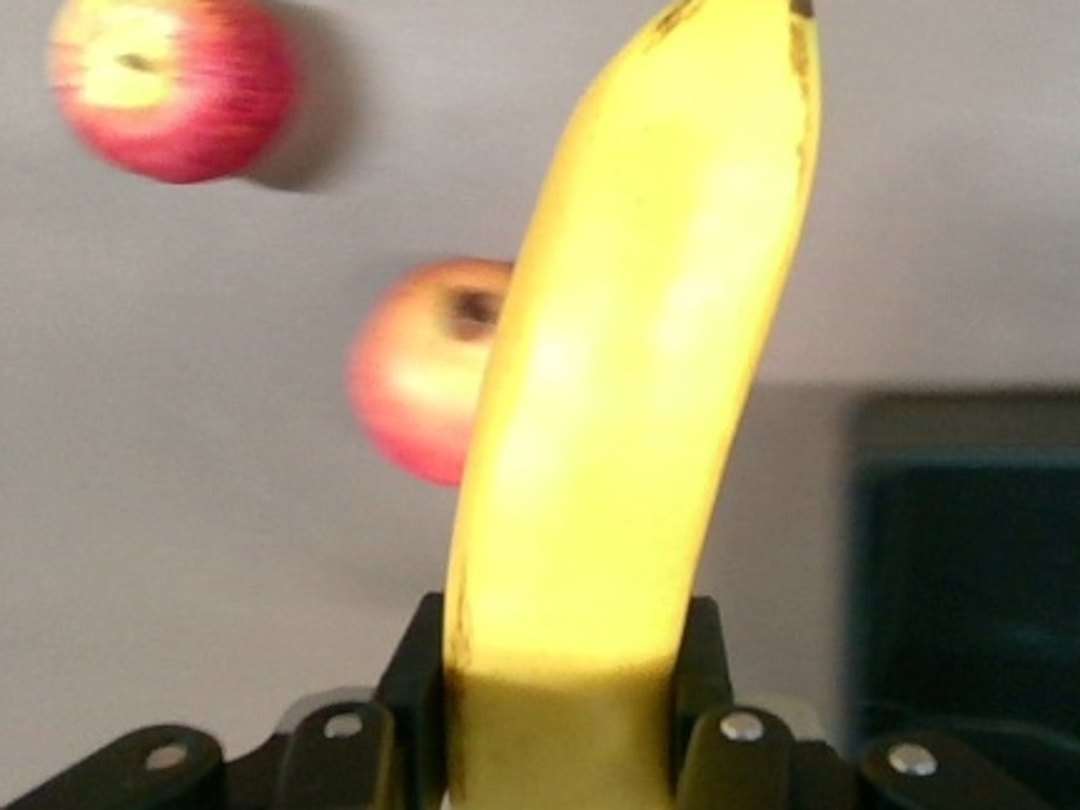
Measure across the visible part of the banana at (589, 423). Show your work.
Physical size ≈ 3.4 cm
Endpoints: (482, 399), (727, 455)
Size in the image = √((727 - 482)² + (455 - 399)²) = 251 px
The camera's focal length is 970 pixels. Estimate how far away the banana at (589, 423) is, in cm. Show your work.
Distance = focal length × physical size / size in the image = 970 × 3.4 / 251 = 13.1 cm
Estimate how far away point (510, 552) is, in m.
0.129
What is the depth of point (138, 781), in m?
0.104
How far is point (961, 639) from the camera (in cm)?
36.5
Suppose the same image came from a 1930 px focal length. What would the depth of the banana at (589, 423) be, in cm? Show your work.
Distance = focal length × physical size / size in the image = 1930 × 3.4 / 251 = 26.1 cm
